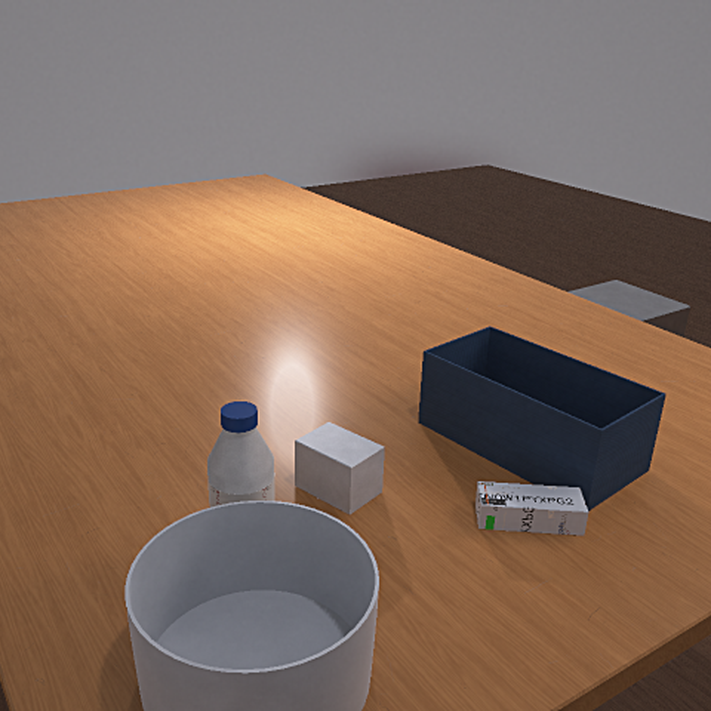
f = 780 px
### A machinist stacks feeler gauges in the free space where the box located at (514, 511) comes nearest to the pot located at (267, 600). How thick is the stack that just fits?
approximately 18 centimetres

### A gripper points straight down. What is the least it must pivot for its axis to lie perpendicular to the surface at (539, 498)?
approximately 0°

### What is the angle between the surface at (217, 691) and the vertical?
approximately 1°

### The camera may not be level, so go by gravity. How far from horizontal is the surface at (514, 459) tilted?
approximately 90°

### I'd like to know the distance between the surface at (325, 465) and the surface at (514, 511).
approximately 19 centimetres

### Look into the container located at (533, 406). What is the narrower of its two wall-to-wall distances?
approximately 12 centimetres

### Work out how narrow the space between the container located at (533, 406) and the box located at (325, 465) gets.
approximately 13 centimetres

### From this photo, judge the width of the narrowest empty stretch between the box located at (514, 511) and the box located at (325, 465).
approximately 9 centimetres

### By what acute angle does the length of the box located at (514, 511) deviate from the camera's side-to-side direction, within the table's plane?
approximately 3°

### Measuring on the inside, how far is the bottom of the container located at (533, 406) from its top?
approximately 9 centimetres

